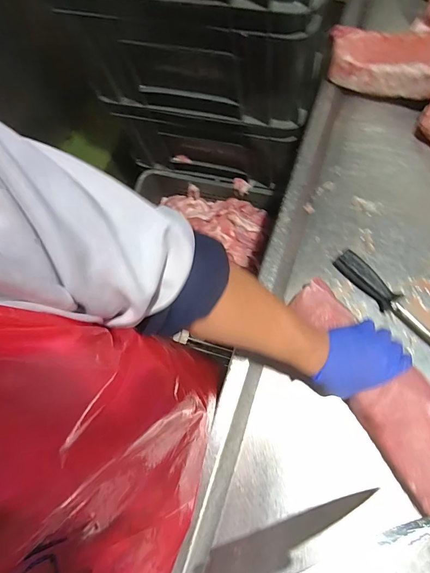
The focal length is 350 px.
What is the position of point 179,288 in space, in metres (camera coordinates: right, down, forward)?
(-0.030, 0.002, 0.328)

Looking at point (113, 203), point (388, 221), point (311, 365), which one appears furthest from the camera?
point (388, 221)

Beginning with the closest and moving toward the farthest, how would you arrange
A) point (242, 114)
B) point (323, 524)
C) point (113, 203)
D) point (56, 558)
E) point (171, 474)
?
point (56, 558)
point (113, 203)
point (171, 474)
point (323, 524)
point (242, 114)

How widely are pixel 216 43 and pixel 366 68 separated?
0.283m

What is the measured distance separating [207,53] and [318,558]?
33.37 inches

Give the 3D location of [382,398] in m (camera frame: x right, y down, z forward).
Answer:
(0.226, 0.151, 0.449)

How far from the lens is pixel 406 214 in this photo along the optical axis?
599 millimetres

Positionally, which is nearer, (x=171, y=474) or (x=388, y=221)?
(x=171, y=474)

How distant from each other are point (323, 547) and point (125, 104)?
3.119 feet

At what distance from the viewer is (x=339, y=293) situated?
1.876 ft

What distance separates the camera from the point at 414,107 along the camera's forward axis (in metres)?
0.657

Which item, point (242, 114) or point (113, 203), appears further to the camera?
point (242, 114)

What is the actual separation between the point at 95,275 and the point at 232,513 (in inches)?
16.10

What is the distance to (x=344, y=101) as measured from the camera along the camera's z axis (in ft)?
2.252

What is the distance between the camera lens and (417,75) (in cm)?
59.6

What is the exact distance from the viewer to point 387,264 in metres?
0.581

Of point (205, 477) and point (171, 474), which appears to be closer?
point (171, 474)

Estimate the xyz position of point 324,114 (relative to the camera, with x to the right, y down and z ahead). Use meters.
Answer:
(0.216, -0.335, 0.668)

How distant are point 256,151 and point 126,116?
33.2 cm

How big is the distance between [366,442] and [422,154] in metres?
0.535

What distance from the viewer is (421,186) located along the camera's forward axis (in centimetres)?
61.2

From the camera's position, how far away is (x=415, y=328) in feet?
1.729

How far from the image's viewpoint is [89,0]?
0.644 m
